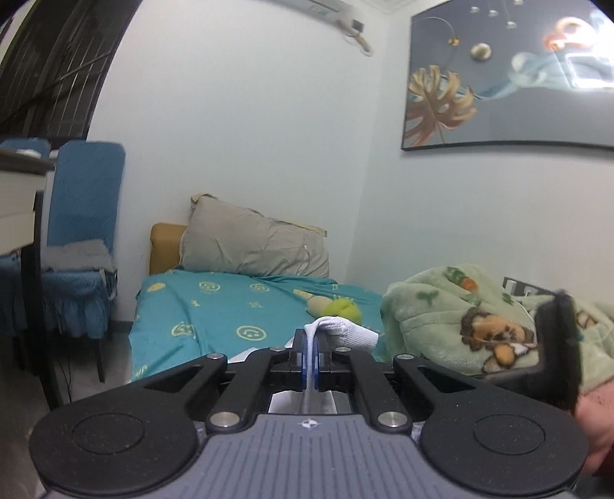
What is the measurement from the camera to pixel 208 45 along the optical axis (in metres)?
1.067

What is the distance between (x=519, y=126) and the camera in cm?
76.9

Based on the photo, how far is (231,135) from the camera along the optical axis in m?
1.250

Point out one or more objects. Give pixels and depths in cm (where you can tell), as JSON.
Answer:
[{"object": "white garment", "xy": [337, 330]}, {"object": "green fleece blanket", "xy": [459, 319], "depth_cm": 47.9}, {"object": "blue chair", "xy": [77, 238], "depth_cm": 95.3}, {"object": "grey pillow", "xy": [254, 246], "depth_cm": 119.1}]

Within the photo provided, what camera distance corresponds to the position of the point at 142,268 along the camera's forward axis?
118.2 centimetres

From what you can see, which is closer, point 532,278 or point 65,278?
point 65,278

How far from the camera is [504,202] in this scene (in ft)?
2.896

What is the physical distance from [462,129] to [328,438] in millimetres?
1327

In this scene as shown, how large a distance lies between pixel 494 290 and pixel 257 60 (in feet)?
4.874

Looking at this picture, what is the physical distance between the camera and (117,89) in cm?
93.0

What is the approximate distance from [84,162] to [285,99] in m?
1.056

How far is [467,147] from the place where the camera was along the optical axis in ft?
3.351

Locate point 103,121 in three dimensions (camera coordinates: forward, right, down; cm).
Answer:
(94.6, -97.0, -68.0)

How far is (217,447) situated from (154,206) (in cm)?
134.7

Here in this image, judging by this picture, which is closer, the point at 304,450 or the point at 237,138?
the point at 304,450

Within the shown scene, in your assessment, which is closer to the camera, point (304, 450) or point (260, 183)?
point (304, 450)

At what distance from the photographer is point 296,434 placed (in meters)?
0.055

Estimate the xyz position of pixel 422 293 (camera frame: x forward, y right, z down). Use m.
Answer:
(0.550, 0.229, 0.053)
